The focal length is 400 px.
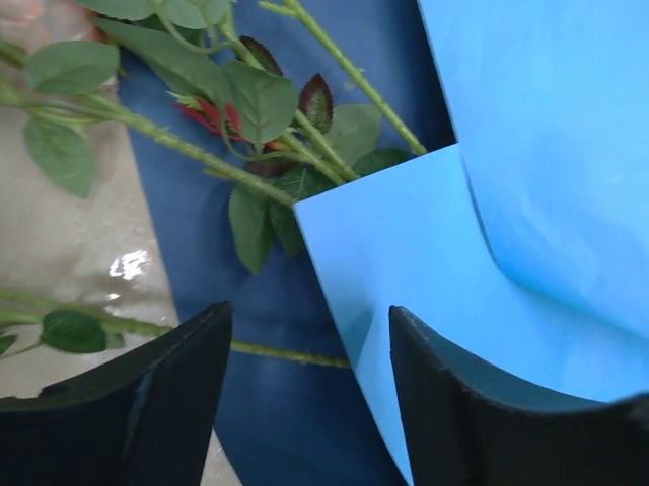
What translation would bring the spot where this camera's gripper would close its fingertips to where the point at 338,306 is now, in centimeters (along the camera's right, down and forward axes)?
(1.1, -0.1, 0.8)

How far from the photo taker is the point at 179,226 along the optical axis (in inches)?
7.22

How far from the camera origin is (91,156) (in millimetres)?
151

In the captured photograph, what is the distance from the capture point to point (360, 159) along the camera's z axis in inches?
7.92

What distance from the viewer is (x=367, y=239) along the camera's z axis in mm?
161

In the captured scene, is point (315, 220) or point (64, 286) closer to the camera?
point (315, 220)

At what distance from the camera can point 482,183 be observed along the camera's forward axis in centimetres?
18.0

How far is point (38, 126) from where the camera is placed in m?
0.138

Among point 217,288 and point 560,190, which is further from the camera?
point 217,288

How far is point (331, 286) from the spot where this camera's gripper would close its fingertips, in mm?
14

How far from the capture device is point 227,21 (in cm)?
14.8

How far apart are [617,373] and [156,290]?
0.233 m

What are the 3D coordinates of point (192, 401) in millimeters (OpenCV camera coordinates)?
(-36, 40, 101)

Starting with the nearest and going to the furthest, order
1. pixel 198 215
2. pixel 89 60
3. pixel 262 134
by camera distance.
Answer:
pixel 89 60, pixel 262 134, pixel 198 215

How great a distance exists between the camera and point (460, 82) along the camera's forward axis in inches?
6.82

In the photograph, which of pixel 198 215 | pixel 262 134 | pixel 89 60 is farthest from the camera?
pixel 198 215

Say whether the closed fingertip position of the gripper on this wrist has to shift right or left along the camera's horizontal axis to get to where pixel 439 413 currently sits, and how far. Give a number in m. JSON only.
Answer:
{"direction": "right", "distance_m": 0.031}

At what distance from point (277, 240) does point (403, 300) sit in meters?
0.070

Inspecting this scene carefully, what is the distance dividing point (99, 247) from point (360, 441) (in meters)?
0.175

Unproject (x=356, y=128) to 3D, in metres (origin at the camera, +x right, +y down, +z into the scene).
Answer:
(0.013, -0.059, 0.197)

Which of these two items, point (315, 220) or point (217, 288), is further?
point (217, 288)

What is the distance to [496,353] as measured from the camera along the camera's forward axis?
18.0cm

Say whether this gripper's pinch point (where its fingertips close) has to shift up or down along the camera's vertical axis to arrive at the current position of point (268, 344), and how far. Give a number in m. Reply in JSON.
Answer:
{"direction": "down", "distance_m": 0.027}

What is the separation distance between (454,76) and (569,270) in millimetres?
100

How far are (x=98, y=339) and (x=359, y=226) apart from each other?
11.0 centimetres

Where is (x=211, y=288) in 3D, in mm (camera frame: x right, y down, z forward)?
(-58, 20, 192)

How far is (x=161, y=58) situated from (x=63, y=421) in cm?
12.8
